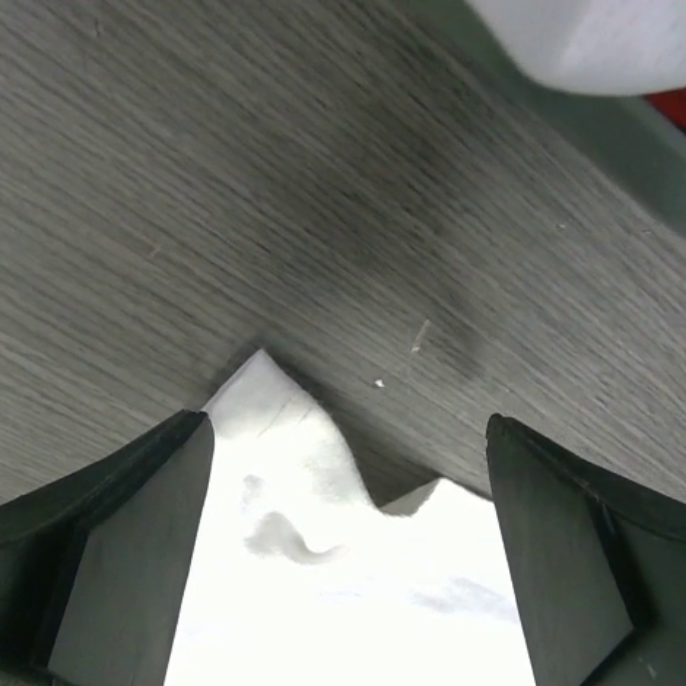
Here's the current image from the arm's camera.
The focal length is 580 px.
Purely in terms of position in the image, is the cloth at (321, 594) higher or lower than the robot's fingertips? lower
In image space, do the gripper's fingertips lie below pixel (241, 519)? no
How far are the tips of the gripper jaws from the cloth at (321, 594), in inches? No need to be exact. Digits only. 3
